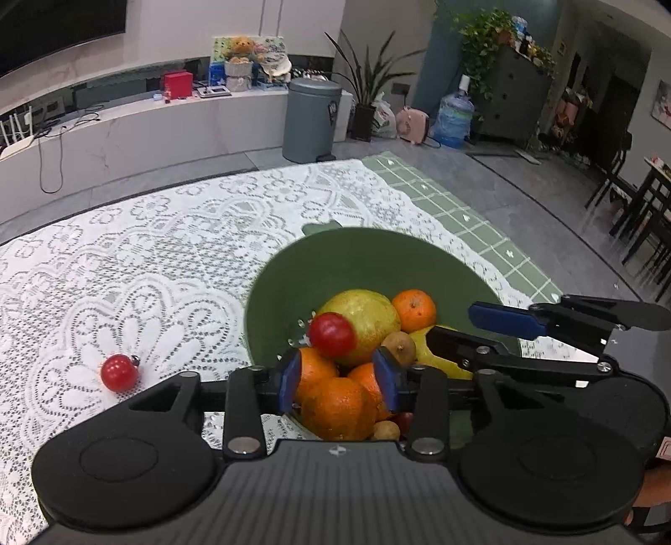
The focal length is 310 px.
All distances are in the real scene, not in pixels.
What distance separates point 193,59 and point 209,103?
35.7 cm

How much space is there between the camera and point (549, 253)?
1.30 metres

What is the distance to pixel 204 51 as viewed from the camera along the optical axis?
1.15 m

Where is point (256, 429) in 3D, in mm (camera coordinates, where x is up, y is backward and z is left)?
(-36, -67, 19)

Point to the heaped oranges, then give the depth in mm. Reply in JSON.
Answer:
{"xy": [336, 409], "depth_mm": 168}

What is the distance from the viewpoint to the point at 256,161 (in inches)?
55.04

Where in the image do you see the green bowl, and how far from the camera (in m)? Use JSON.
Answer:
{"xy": [294, 268], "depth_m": 0.238}

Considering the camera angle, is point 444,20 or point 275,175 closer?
point 275,175

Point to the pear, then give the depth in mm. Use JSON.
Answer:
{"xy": [365, 323], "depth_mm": 223}

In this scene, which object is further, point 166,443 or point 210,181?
point 210,181

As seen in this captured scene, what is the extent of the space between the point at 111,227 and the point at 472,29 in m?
2.59

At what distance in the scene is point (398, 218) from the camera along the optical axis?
0.44 meters

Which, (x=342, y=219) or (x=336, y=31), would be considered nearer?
(x=342, y=219)

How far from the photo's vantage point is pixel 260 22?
117.7cm

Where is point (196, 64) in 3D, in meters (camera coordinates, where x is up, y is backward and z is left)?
(1.104, -1.202, 0.721)

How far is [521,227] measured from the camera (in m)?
1.42

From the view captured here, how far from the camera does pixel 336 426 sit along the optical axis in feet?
0.54

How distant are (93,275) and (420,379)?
350 millimetres

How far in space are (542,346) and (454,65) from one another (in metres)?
2.54

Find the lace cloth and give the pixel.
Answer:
(126, 260)

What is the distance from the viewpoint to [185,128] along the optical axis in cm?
118.4
